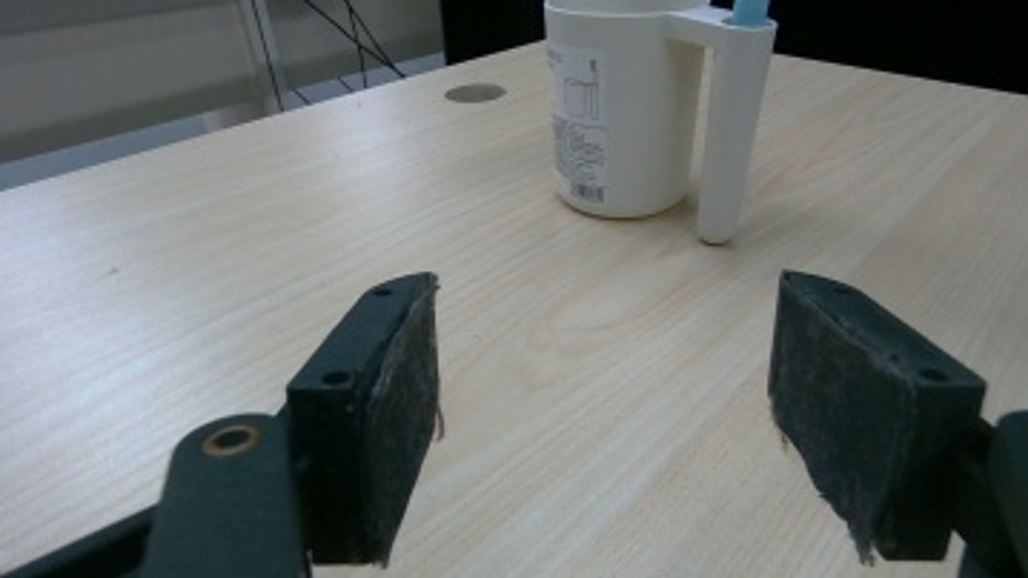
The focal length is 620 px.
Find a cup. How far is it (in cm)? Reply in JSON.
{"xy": [631, 35], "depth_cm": 25.4}
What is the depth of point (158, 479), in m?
0.181
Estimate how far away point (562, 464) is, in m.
0.184
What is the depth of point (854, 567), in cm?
15.5
